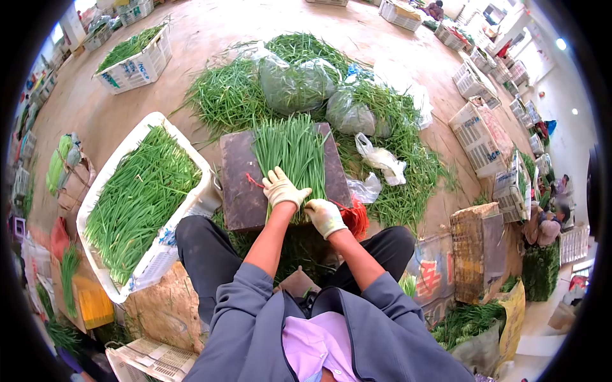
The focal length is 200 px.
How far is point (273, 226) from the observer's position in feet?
1.54

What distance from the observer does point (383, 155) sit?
0.95m

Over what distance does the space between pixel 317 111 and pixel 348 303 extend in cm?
97.1

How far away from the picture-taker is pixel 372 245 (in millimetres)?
523

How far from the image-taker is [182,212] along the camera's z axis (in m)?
0.51

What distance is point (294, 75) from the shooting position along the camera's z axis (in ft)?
2.70

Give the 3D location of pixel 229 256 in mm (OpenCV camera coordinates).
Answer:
(-198, 169, 474)

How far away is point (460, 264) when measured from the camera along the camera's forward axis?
911 mm

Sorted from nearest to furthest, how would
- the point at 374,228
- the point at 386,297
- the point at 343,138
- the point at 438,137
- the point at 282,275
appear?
the point at 386,297
the point at 282,275
the point at 374,228
the point at 343,138
the point at 438,137

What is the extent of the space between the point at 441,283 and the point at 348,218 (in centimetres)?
91.7

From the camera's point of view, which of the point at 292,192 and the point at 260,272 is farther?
the point at 292,192

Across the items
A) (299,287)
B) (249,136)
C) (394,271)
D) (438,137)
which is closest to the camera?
(394,271)

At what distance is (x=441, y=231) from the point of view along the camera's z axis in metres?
1.01

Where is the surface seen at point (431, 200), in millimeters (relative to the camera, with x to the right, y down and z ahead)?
(832, 55, 1082)

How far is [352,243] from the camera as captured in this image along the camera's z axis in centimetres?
47.0

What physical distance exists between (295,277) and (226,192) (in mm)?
373

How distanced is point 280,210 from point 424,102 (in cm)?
133.6

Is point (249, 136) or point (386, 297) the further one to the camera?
point (249, 136)

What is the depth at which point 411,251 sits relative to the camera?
0.49 metres

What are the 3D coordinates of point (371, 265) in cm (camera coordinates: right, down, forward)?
(16.4, 17.7, 43.3)

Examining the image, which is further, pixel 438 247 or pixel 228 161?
pixel 438 247

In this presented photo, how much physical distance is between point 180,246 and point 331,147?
623 millimetres

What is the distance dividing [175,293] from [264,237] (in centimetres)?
73.9
